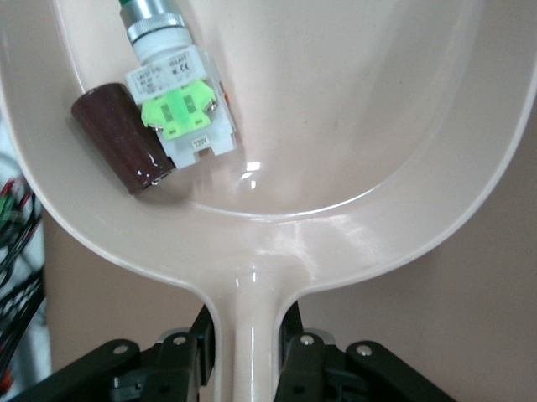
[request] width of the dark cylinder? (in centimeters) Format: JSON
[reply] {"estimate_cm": 2.4}
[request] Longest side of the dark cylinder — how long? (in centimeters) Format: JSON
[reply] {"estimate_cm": 5.1}
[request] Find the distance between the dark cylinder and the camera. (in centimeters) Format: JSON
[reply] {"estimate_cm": 15.3}
